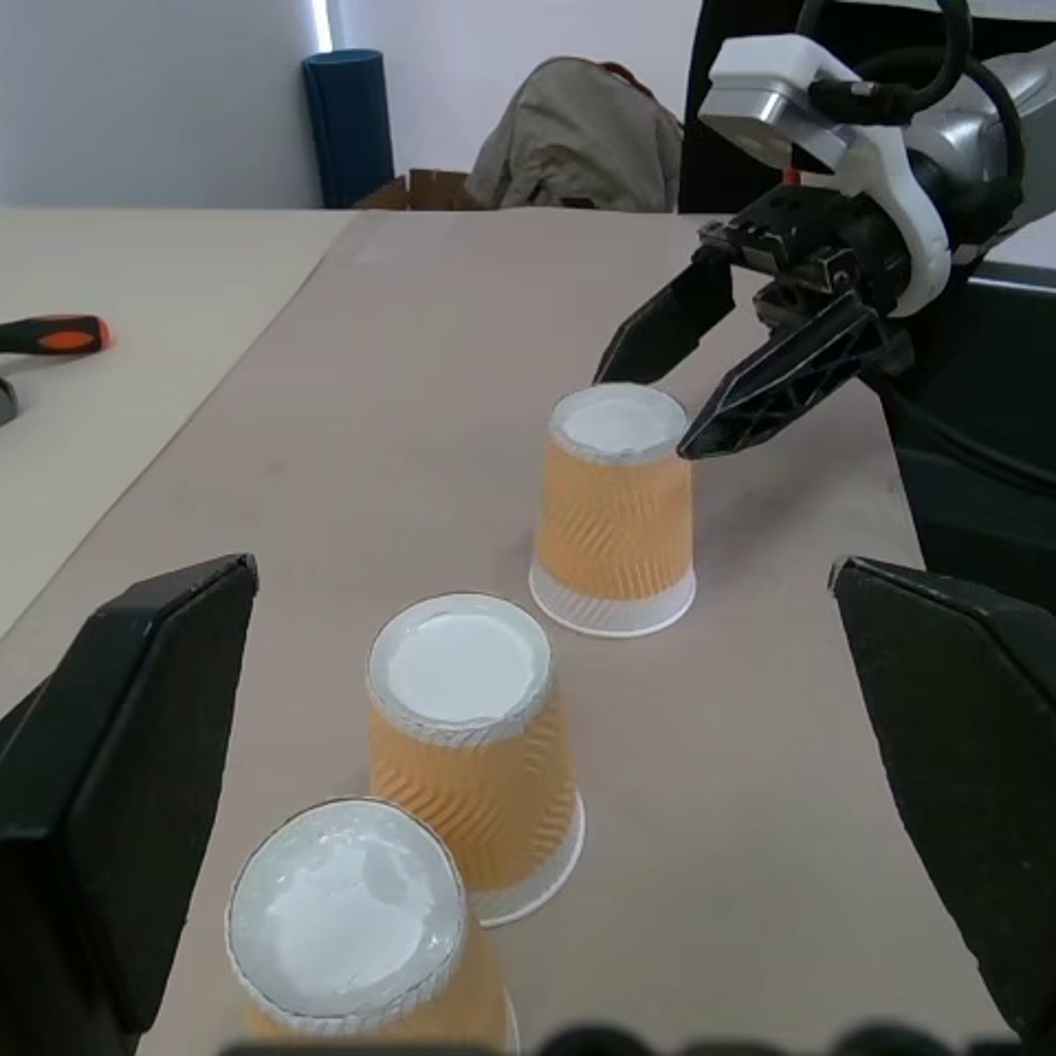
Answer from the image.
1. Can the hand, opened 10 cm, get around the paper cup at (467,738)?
yes
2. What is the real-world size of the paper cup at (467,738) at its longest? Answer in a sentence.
The longest side of the paper cup at (467,738) is approximately 10.1 cm.
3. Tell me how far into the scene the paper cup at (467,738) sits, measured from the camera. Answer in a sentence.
In this image, the depth of the paper cup at (467,738) is roughly 22.2 cm.
